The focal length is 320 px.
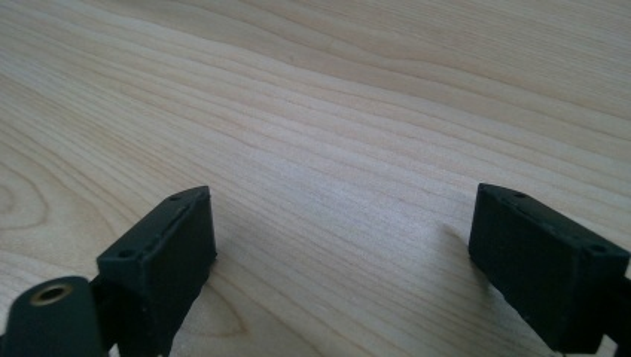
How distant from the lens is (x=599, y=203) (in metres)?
0.112

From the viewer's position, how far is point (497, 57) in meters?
0.146

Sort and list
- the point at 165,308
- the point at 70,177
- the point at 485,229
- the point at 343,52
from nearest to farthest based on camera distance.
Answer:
1. the point at 165,308
2. the point at 485,229
3. the point at 70,177
4. the point at 343,52

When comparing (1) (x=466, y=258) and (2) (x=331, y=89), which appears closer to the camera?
(1) (x=466, y=258)

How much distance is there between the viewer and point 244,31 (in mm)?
153

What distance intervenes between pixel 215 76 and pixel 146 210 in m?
0.064

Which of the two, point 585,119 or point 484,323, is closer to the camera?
point 484,323

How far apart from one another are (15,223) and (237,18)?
12.3 cm

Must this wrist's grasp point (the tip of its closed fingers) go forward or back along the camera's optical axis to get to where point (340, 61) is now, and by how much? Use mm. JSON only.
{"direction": "forward", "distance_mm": 31}

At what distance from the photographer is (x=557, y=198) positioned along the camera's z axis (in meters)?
0.112

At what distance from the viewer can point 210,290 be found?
0.097 m

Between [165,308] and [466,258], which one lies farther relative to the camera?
[466,258]

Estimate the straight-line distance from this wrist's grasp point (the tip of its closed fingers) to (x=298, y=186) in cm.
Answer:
1.6

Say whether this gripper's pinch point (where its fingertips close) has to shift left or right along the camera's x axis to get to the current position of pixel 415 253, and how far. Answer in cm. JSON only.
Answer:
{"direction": "right", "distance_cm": 2.3}

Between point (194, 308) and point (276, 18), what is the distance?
0.134 m

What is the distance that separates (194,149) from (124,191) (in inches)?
1.09

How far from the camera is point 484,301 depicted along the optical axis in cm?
9.6

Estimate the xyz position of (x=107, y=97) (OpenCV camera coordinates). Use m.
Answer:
(-0.085, -0.034, 0.133)

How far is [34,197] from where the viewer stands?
0.364 ft

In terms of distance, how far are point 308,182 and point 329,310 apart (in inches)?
1.69

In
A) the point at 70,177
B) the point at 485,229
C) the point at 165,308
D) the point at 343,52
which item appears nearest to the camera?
the point at 165,308

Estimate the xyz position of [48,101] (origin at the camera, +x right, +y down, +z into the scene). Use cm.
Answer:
(-10.9, -3.2, 13.1)

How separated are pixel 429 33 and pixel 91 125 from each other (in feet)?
0.502

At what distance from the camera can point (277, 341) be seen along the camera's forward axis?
0.091m

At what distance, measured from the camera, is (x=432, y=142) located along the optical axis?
0.405ft

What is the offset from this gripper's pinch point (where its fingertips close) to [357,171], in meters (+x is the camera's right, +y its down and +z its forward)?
(0.007, -0.011, 0.005)

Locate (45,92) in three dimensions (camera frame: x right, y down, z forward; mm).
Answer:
(-112, -36, 134)
